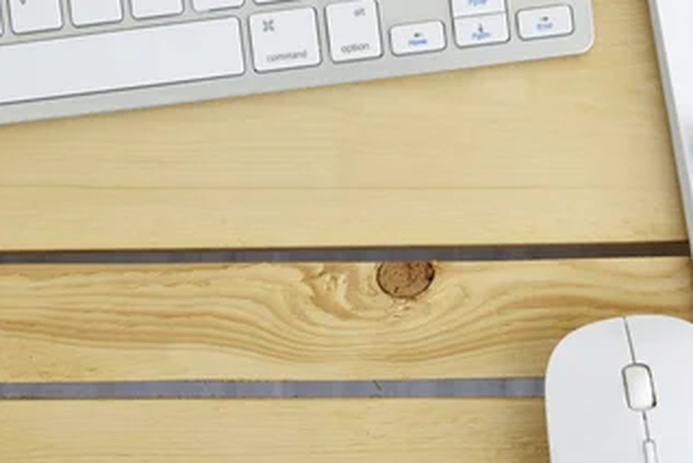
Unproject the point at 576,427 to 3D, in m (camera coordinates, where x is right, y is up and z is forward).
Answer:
(0.10, -0.09, 0.54)

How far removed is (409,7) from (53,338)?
0.76 ft

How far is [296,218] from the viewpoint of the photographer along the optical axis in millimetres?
586

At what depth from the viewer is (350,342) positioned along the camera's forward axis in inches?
23.1

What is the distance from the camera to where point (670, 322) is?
1.82 ft

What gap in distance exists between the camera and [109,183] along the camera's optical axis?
0.58 m

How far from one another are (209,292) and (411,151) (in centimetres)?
12

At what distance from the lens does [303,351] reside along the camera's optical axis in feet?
1.92

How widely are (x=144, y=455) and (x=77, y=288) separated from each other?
0.09m

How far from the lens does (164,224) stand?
0.58 meters

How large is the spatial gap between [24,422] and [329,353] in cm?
15

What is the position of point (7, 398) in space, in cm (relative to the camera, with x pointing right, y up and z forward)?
(-16, -8, 58)

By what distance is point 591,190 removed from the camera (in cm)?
59

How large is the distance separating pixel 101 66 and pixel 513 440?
263 mm

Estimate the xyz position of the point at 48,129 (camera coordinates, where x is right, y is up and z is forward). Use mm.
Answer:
(-144, 49, 581)

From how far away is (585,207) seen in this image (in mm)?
592

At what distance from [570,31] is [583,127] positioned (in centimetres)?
5

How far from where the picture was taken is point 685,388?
542 millimetres
